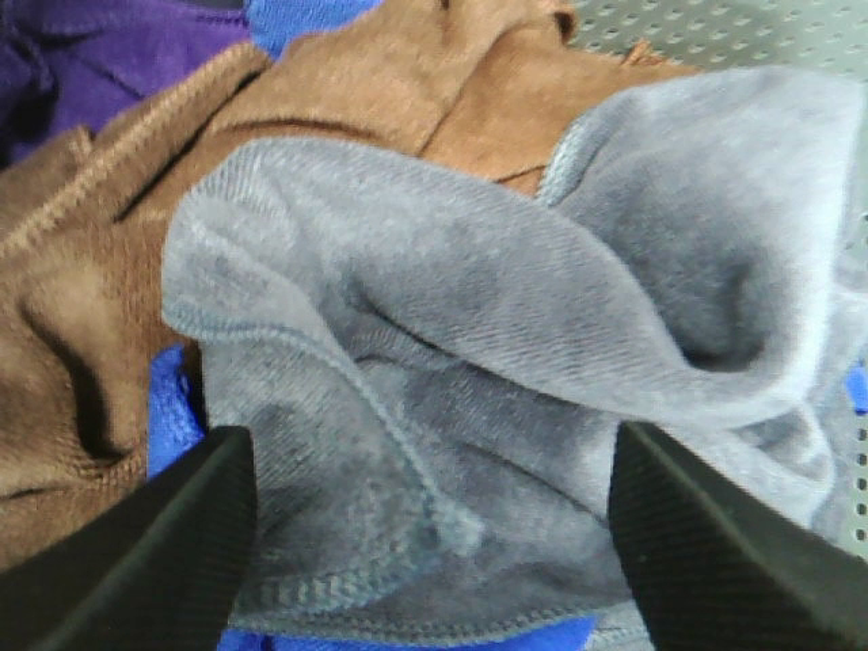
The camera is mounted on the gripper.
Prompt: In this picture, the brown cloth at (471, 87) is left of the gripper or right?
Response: Right

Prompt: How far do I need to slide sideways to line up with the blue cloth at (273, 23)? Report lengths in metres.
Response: Left 0.048 m

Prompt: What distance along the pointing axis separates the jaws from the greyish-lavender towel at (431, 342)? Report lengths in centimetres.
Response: 6.1 cm

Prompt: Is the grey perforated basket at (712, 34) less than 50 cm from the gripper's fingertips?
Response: Yep

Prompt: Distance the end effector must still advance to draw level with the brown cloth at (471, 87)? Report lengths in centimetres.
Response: 10.8 cm

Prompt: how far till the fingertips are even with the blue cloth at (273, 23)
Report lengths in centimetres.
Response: 12.7 cm

